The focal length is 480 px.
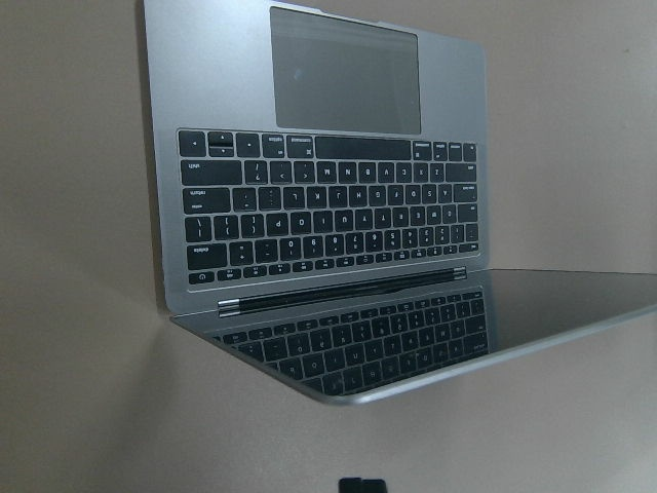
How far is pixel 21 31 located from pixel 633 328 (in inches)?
28.09

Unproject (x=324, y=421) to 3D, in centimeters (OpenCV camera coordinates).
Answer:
(-0.3, 13.8, 38.3)

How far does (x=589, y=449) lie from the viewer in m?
0.583

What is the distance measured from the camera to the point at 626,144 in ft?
1.966

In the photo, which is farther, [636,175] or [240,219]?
[636,175]

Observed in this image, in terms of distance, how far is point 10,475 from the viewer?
274 mm

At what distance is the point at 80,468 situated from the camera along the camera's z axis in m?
0.293

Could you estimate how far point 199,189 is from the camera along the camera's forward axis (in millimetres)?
315

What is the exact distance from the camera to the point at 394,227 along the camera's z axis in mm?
401

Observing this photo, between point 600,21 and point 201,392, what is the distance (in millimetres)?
596

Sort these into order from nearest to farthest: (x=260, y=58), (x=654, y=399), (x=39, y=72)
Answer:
(x=39, y=72) → (x=260, y=58) → (x=654, y=399)

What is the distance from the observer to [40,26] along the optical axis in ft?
0.895

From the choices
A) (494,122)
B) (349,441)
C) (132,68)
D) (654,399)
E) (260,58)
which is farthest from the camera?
(654,399)

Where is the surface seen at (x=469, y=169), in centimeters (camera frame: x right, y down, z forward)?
(13.0, -7.4, 44.3)

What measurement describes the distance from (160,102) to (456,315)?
220mm

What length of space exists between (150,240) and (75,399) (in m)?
0.106

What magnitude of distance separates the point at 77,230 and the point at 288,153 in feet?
0.485

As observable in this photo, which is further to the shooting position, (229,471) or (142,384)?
(229,471)

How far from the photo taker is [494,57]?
46.8cm

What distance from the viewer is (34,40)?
272 millimetres

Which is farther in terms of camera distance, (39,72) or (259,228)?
(259,228)

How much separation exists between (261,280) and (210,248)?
0.144ft

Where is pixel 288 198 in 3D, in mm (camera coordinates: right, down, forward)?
(-29, -37, 348)
